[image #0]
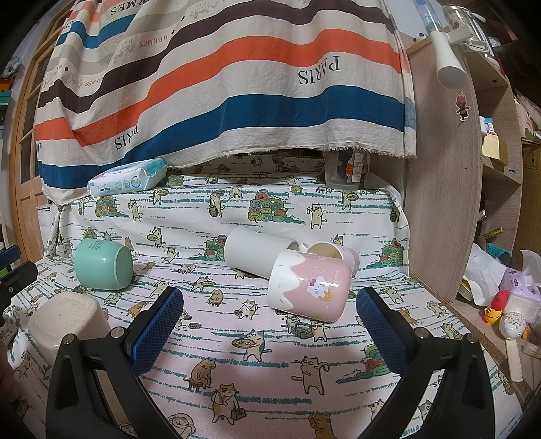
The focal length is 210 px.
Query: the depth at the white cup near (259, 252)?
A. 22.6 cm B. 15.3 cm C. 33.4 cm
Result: C
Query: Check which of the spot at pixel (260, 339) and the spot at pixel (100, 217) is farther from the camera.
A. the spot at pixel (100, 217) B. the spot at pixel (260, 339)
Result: A
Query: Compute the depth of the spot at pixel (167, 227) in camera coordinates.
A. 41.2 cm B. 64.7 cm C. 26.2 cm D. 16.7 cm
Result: A
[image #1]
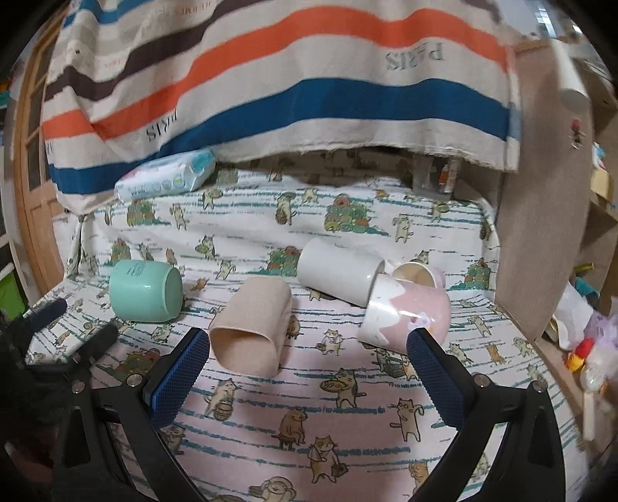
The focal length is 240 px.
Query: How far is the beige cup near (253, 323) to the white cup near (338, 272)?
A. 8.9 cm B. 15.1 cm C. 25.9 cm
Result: B
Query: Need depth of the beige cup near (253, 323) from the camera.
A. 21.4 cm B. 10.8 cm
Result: A
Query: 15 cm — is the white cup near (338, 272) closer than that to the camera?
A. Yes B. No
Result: B
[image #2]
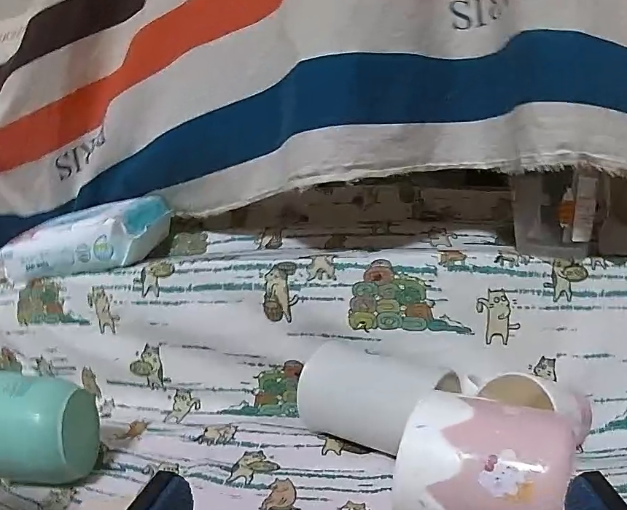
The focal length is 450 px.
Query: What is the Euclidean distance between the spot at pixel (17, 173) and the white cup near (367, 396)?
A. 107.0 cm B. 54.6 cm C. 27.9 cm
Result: B
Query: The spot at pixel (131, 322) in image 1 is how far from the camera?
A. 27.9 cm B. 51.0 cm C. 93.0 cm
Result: A
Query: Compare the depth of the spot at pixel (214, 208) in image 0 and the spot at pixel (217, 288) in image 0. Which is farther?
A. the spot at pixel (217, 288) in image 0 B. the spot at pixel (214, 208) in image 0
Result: B
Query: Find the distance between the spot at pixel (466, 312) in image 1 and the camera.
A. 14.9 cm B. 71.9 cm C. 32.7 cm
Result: C
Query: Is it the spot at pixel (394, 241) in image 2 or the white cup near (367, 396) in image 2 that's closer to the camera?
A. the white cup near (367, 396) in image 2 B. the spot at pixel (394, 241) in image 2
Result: A
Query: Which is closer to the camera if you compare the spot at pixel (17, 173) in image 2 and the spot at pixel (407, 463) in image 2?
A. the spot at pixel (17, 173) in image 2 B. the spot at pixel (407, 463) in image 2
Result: B
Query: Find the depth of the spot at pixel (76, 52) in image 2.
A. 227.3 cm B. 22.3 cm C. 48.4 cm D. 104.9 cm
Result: C
